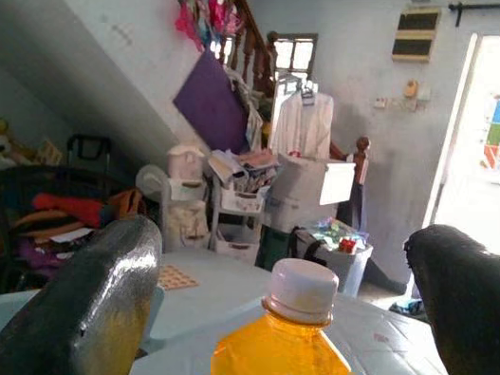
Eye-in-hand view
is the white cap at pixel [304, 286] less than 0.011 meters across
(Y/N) N.
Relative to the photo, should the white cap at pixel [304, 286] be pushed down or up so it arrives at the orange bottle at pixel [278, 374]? Down.
